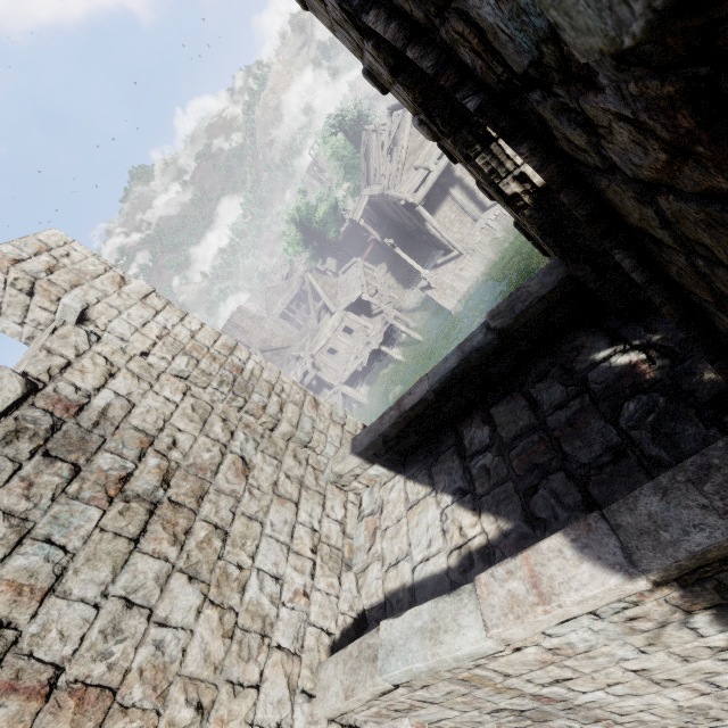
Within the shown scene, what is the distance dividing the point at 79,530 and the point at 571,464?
5.24 metres

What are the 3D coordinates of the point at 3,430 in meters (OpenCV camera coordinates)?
(-3.93, 0.73, 3.97)

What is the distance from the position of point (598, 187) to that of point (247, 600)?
5.32m

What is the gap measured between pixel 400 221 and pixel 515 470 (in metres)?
30.3

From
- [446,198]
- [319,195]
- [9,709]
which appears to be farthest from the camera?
[319,195]

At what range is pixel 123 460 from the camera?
4586 mm

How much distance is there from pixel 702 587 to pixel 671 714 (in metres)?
2.69

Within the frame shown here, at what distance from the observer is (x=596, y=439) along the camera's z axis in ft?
12.3

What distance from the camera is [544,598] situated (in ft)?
8.59

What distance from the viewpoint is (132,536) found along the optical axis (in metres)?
4.14

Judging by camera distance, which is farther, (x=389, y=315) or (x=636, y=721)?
(x=389, y=315)

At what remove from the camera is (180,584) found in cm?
415

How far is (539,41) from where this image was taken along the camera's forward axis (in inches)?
40.3

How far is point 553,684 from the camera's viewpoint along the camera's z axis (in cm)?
333

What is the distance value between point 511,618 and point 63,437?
16.5ft

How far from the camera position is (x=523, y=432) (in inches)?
179

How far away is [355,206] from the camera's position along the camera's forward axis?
37.4 m

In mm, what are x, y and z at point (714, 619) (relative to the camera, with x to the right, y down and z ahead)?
(2508, 1825, 2602)

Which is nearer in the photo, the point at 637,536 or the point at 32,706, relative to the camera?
the point at 637,536

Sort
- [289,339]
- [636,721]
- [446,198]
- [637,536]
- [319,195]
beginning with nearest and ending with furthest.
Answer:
[637,536]
[636,721]
[446,198]
[319,195]
[289,339]

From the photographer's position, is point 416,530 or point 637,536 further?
point 416,530

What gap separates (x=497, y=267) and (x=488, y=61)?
2340cm

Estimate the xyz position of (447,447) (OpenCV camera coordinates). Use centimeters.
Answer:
(128, 128, 558)
